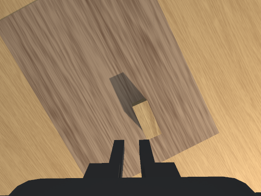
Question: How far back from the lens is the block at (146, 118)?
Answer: Roughly 0.345 meters

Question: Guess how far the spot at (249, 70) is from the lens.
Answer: Roughly 0.382 meters

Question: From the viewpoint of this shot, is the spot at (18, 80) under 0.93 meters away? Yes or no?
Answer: Yes

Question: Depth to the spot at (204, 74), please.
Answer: Roughly 0.381 meters

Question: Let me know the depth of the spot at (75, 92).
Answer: Roughly 0.379 meters

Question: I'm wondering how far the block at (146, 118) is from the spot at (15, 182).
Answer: Roughly 0.332 meters

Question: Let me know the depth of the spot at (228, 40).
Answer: Roughly 0.373 meters

